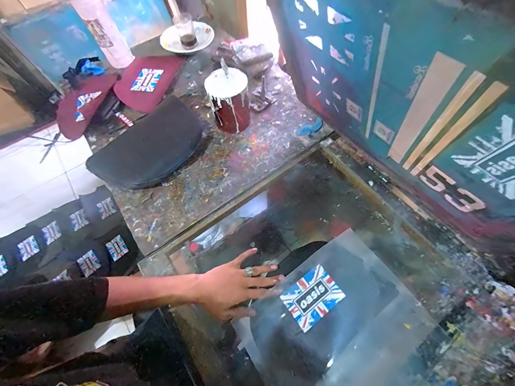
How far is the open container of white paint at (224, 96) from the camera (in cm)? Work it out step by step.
Endpoints: (221, 58), (244, 129)
Physical span: about 21.0 cm
Span in pixels = sqrt((244 - 221)^2 + (129 - 58)^2) = 75 px
Focal length: about 220 px
Distance from the camera = focal length * physical span / span in pixels = 220 * 21.0 / 75 = 61.6 cm
